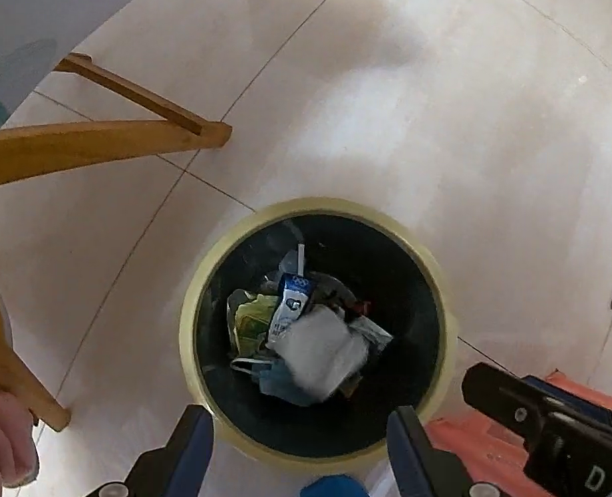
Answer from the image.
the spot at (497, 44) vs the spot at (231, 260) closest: the spot at (231, 260)
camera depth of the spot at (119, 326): 0.586m
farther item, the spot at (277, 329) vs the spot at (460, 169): the spot at (460, 169)
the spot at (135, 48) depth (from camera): 0.678m
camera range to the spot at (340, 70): 0.694m
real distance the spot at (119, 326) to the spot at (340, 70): 0.570m
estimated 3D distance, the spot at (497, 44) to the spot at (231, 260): 0.758m
